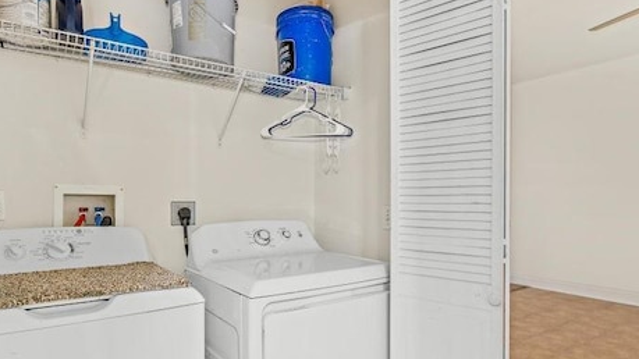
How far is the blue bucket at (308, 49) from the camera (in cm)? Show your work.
Edge pixels: (306, 4), (307, 81)
Physical span ≈ 36.1 cm
Apparent span = √((307 - 306)² + (81 - 4)²) = 77 px
Focal length ≈ 410 px
Distance = focal length · physical span / apparent span = 410 · 36.1 / 77 = 192.2 cm
